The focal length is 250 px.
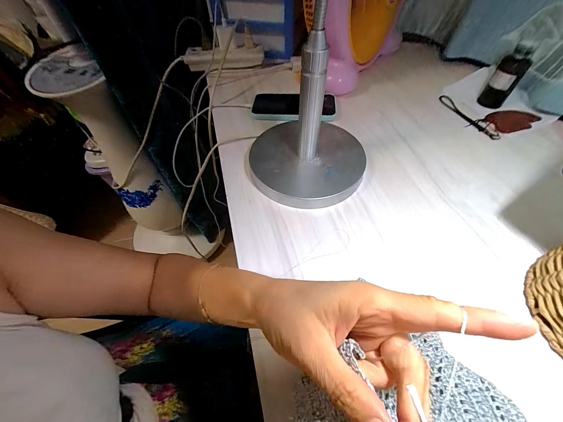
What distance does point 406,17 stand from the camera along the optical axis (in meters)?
0.653

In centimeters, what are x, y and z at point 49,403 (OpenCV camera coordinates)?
(-18.2, 15.1, 19.7)

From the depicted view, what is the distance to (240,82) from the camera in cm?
57.9

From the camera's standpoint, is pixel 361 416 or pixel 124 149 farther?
pixel 124 149

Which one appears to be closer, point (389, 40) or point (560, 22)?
point (560, 22)

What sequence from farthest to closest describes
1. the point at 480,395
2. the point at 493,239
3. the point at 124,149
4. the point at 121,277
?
the point at 124,149
the point at 493,239
the point at 121,277
the point at 480,395

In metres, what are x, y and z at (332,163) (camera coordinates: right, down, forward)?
(0.078, -0.072, 0.380)

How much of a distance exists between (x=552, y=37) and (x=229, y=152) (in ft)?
2.020

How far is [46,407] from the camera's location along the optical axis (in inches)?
7.66

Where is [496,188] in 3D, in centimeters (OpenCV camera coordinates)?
(31.9, -3.4, 37.2)

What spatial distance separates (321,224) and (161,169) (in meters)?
0.684

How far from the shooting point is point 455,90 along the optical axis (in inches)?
21.05

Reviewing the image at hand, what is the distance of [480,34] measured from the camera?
536 mm

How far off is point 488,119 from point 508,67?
9.0cm

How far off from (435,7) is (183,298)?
0.849 m

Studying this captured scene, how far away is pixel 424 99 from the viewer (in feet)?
1.856

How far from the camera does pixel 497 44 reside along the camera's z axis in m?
0.524

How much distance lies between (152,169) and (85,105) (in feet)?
0.772

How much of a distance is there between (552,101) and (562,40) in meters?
0.104

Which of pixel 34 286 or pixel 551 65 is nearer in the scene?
pixel 34 286

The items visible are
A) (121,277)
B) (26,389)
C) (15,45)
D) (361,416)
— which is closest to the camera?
(361,416)

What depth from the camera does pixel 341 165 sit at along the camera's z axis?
0.376 metres

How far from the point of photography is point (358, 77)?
0.554m
